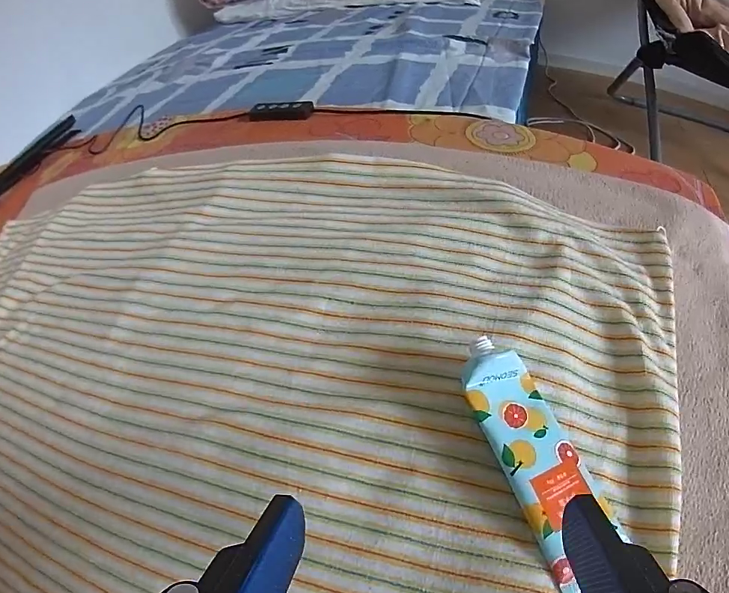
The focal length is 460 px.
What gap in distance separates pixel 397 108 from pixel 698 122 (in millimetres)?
1201

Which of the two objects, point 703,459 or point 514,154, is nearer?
point 703,459

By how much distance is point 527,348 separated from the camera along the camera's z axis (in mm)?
197

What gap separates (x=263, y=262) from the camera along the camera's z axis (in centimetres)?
25.9

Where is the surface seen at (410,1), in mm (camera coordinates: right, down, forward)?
(78, -723, 954)

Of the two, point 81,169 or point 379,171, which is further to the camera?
point 81,169

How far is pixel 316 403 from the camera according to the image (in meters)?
0.19

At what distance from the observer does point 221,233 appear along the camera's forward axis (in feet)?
0.93

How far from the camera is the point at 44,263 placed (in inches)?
12.11

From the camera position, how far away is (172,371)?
218 millimetres

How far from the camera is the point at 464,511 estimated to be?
0.15m

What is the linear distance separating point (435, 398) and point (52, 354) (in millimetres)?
237

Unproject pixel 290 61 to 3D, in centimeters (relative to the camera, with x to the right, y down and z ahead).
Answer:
(-12.7, -37.7, 66.6)

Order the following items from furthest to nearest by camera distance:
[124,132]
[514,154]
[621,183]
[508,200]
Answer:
[124,132], [514,154], [621,183], [508,200]

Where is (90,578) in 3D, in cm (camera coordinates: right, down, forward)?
(-12.9, 11.4, 15.0)

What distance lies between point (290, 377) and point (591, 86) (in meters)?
1.45

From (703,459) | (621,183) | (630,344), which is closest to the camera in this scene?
(703,459)

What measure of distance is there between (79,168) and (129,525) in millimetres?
468

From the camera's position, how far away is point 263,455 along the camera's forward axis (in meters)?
0.18

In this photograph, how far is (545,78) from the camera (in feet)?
4.20

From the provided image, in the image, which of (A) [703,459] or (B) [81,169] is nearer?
(A) [703,459]

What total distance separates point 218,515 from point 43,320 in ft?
0.68

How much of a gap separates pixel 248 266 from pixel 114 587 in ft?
0.59
